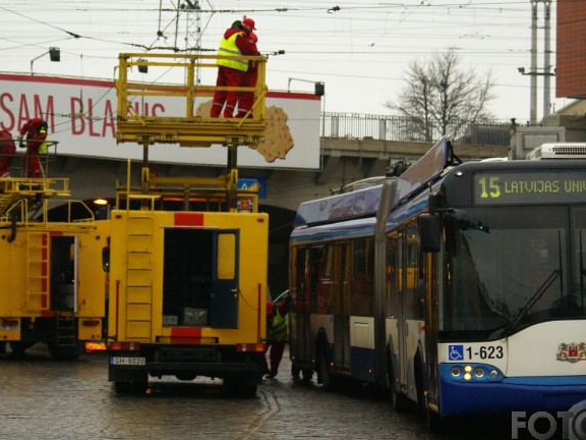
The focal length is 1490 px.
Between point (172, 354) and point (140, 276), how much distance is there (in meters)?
1.18

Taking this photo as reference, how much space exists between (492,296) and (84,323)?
19.0 metres

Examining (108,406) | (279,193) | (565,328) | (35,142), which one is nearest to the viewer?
(565,328)

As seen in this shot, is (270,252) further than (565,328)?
Yes

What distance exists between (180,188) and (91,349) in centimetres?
768

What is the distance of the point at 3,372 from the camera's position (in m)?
27.2

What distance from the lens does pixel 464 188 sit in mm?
13756

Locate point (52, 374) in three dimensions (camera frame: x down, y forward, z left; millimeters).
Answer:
(2769, 26777, 4322)

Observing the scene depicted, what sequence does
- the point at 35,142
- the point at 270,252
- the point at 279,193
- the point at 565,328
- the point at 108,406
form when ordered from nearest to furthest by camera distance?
the point at 565,328 → the point at 108,406 → the point at 35,142 → the point at 279,193 → the point at 270,252

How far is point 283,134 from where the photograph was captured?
48.0m

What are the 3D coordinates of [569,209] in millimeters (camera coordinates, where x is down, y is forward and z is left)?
(-98, 13692, -2547)

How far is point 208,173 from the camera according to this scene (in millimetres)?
49277

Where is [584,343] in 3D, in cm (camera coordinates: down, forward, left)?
(112, 1342, -263)

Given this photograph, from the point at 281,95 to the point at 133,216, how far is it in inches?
1098

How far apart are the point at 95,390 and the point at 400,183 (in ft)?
20.9

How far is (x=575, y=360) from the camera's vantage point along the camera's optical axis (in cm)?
1342

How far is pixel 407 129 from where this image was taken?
5295 cm

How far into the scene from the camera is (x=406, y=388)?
1671cm

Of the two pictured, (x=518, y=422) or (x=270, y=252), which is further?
(x=270, y=252)

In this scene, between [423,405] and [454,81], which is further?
[454,81]

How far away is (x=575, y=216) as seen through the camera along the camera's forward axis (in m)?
13.7

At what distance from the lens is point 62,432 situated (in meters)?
15.4

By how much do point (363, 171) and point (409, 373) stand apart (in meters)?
33.5
